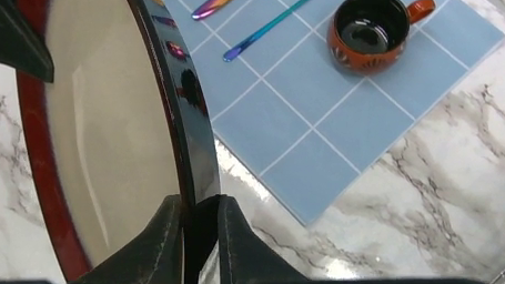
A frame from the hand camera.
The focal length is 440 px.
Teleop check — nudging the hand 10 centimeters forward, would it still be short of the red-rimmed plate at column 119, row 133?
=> No
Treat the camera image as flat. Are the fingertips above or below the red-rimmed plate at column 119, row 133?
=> Below
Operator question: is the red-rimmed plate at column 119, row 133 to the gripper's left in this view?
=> Yes
